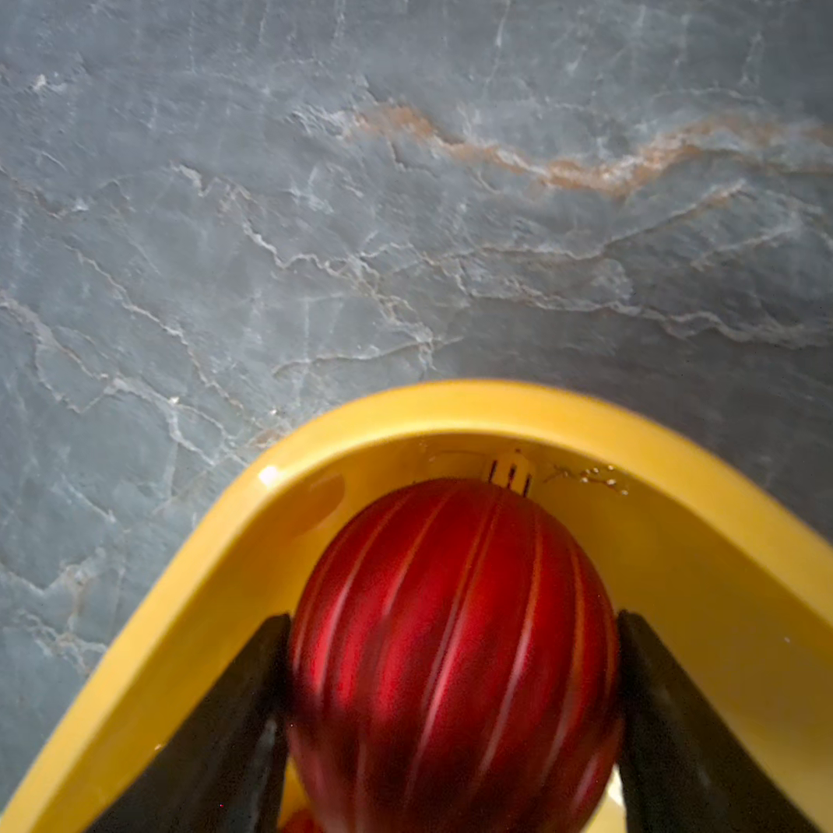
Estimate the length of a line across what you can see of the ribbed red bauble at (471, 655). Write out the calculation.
Real size ≈ 4.8 cm
Opposite edges: (288, 655), (618, 655)
Size in pixels = 618 - 288 = 330 px
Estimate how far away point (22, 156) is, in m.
0.175
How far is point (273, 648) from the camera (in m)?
0.078
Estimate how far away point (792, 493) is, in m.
0.110
